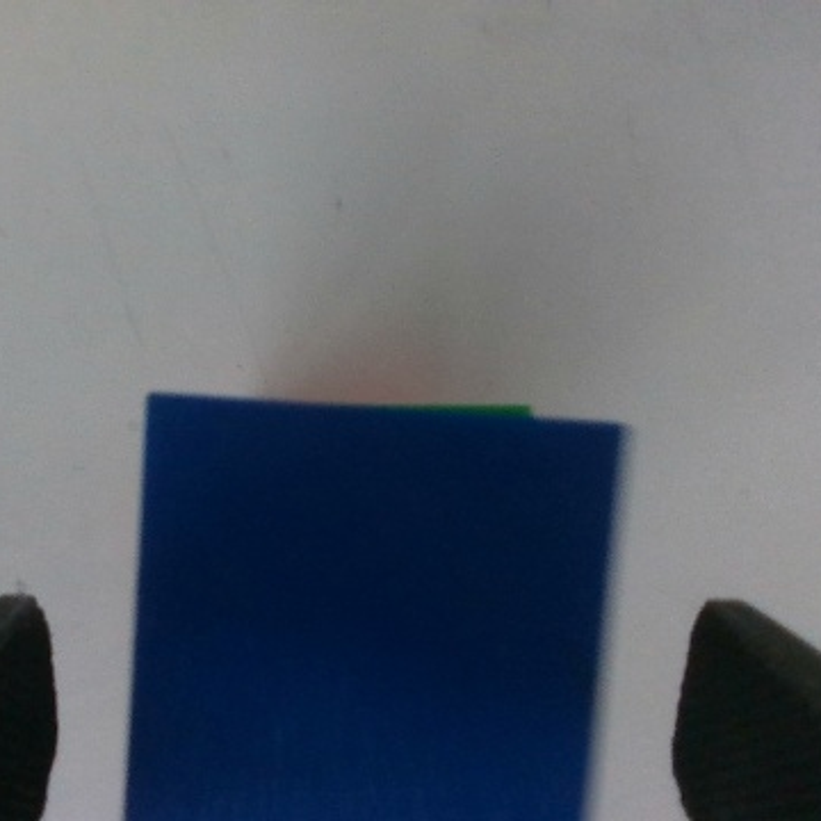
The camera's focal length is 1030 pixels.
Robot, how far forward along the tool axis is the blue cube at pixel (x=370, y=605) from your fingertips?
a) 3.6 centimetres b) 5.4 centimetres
a) 3.6 centimetres
